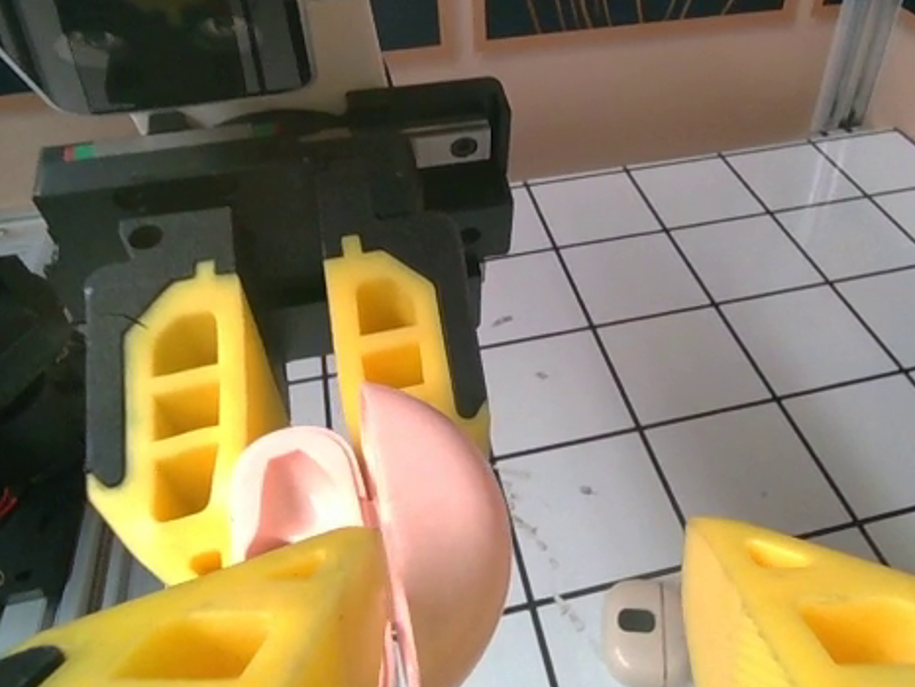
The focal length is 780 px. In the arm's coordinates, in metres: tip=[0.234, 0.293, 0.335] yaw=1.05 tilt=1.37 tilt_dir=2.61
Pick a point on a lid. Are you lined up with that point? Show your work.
Lid: at (438, 505)
Where the gripper would land if it went straight down: below the picture
Error right in the picture ≈ -0.012 m
Error up in the picture ≈ 0.011 m
Picture right, in the arm's axes = (cos(yaw), sin(yaw)) = (cos(1.05), sin(1.05)) = (0.498, 0.867)
Picture up, in the arm's axes = (-sin(yaw), cos(yaw)) = (-0.867, 0.498)
Move = error right * picture right + error up * picture up = -0.012 * (0.498, 0.867) + 0.011 * (-0.867, 0.498) = (-0.016, -0.005) m
Goal = tip + move = (0.234, 0.293) + (-0.016, -0.005) = (0.218, 0.288) m
Distance to move = sqrt((-0.016)^2 + (-0.005)^2) = 0.017 m
Lined up (within 0.02 m)? 0.017 < 0.02, so yes
